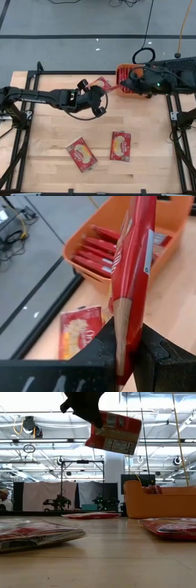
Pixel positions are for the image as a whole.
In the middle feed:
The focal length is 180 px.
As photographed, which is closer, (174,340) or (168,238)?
(174,340)

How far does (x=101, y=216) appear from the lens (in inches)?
17.06

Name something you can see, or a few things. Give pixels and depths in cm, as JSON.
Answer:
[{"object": "held bag", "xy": [78, 331], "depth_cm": 38.3}]

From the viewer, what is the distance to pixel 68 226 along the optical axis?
2166mm

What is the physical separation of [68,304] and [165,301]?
23.3 centimetres

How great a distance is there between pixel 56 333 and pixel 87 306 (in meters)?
0.096

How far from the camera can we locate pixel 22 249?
88.57 inches

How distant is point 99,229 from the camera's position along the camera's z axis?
15.31 inches

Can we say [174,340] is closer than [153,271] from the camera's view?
Yes

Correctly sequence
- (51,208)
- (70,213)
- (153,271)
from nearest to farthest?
(153,271) → (70,213) → (51,208)

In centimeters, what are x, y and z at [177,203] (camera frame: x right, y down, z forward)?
(17.8, -20.1, 38.1)

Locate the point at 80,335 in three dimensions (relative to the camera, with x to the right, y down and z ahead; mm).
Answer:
(-37, 88, 377)

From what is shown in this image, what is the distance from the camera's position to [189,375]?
39 millimetres

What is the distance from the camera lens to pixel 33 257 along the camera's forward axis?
207.5 cm

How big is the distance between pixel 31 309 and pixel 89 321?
4.601 feet

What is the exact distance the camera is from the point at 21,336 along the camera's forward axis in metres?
1.534

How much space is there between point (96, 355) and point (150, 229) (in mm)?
64

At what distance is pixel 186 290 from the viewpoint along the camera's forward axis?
36.4 cm
